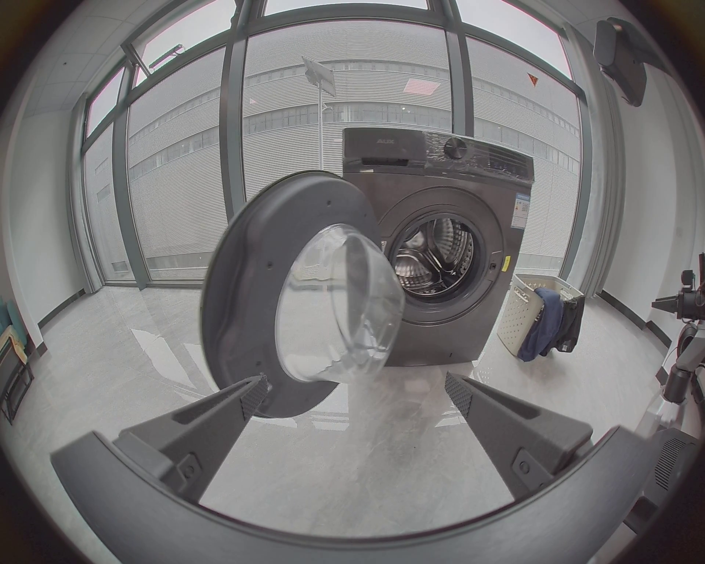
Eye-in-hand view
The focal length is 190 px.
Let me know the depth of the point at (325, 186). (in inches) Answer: 9.8
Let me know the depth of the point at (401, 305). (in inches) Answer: 16.3
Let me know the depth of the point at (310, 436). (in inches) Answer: 19.6
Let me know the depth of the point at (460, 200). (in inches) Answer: 18.3
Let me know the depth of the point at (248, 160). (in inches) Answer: 42.1
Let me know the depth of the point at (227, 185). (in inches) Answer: 39.6
